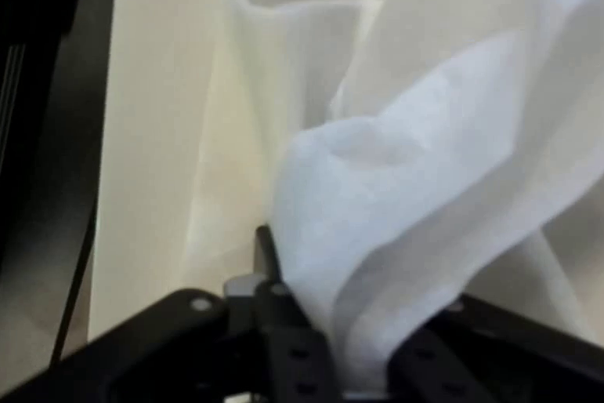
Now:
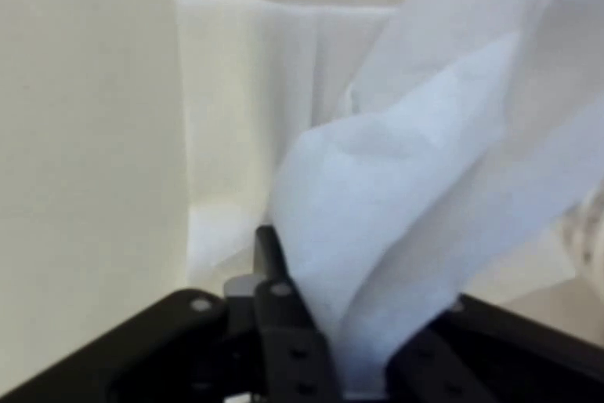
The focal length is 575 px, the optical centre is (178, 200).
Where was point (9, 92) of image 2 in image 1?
hidden
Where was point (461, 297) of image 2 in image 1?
on the gripper
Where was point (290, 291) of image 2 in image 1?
on the gripper
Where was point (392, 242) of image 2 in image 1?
moved
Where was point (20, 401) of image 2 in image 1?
on the gripper
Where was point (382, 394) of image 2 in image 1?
on the gripper
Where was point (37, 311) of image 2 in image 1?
out of view
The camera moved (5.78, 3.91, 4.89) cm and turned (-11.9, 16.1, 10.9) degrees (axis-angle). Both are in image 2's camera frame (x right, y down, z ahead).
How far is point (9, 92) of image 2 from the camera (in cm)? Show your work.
In image 1: hidden, so can't triangulate
Depth by eye ≈ 15.1 cm
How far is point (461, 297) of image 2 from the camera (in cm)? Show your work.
In image 1: it moves with the camera, so can't triangulate
Depth by eye ≈ 12.2 cm
